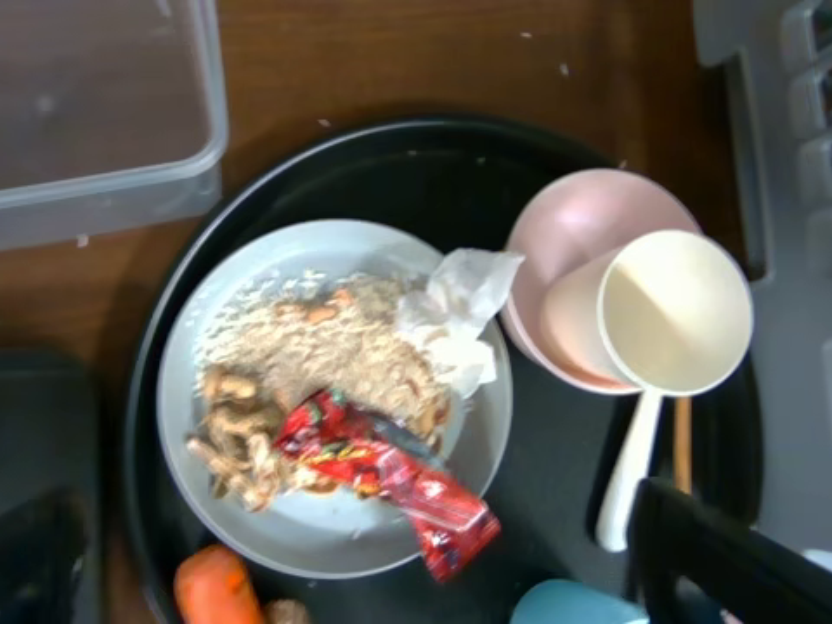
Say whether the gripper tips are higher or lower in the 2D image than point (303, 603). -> Higher.
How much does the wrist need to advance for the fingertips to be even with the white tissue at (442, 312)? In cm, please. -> 18.9 cm.
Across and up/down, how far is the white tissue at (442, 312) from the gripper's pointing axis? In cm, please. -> Right: 4.2 cm / down: 5.5 cm.
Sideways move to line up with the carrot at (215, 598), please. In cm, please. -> Left: 6.8 cm.
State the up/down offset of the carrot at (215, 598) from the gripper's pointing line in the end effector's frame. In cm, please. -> Down: 16.4 cm.
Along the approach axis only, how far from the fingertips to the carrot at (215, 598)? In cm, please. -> 10.6 cm.
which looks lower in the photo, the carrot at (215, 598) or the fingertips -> The carrot at (215, 598).
